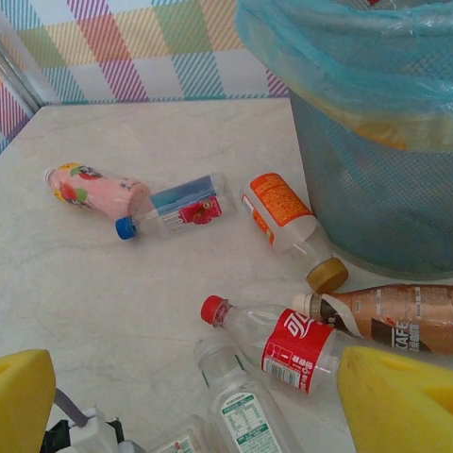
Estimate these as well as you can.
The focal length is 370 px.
If the photo were cut vertically halfway between the blue-capped bottle at x=184, y=206 and the orange bottle at x=274, y=209, would the blue-capped bottle at x=184, y=206 be on the left or right piece?
1: right
2: left
2
If the image were cropped to keep only x < width / 2, would the part of the bin at x=392, y=189 be cut out?
1: yes
2: no
1
From the viewpoint of someone facing the lens, which side is the brown coffee bottle at x=411, y=317 on when compared to the blue-capped bottle at x=184, y=206, right or left?
1: right
2: left
2
Cutting the photo along a vertical line between the brown coffee bottle at x=411, y=317 and the red-label bottle at x=292, y=344, which half, right or left, would the brown coffee bottle at x=411, y=317 end up in?
1: right
2: left
1
With pixel rows counted downward from the top edge, which has the larger row number, the blue-capped bottle at x=184, y=206 or the brown coffee bottle at x=411, y=317?
1: the brown coffee bottle
2: the blue-capped bottle
1
From the camera's perspective, should a hand pushing the orange bottle at x=274, y=209 sideways toward the gripper start on its left or right side?
1: left
2: right
2
